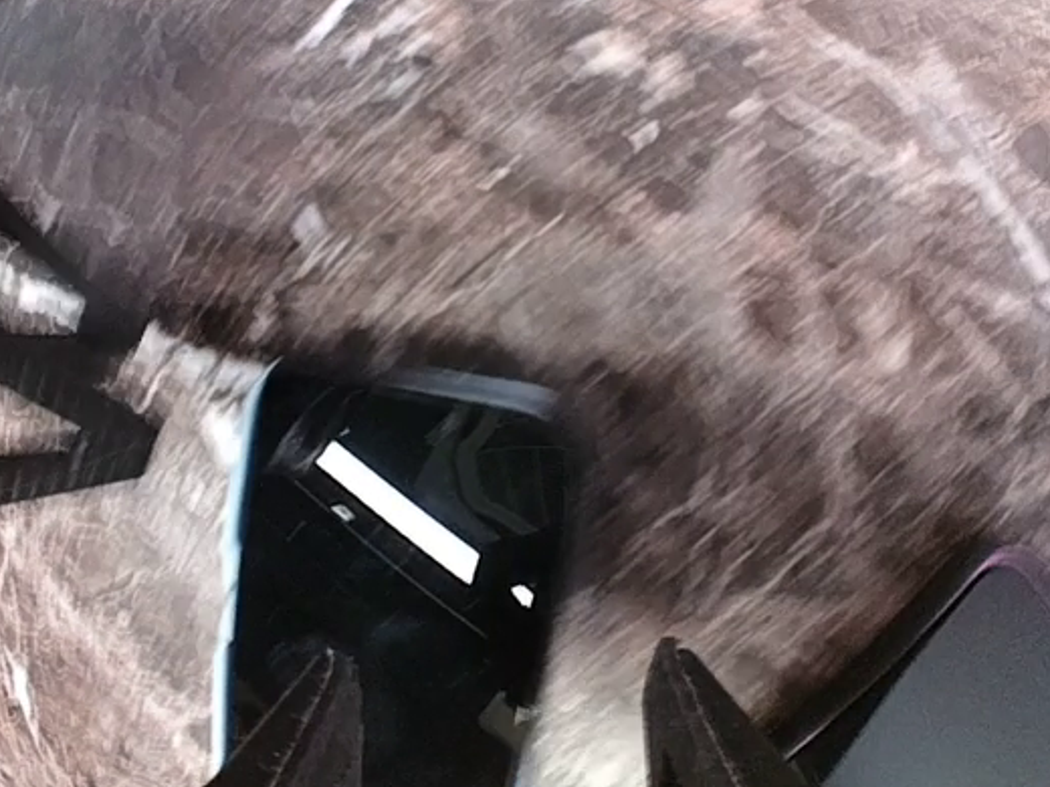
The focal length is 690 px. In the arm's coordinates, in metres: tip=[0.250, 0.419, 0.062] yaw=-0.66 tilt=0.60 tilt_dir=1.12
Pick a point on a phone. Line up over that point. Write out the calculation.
Phone: pixel (406, 495)
Going straight down, the gripper lands at: (538, 605)
Error right in the image ≈ -0.029 m
Error up in the image ≈ 0.024 m
Image right, in the arm's axes = (cos(yaw), sin(yaw)) = (cos(-0.66), sin(-0.66)) = (0.790, -0.613)
Image up, in the arm's axes = (-sin(yaw), cos(yaw)) = (0.613, 0.790)
Move = error right × image right + error up × image up = -0.029 × (0.790, -0.613) + 0.024 × (0.613, 0.790) = (-0.008, 0.037) m
New position = tip + move = (0.250, 0.419) + (-0.008, 0.037) = (0.242, 0.456) m
Length of the move = √((-0.008)² + 0.037²) = 0.038 m
Lined up before moving (within 0.02 m)? 0.038 ≥ 0.02, so no
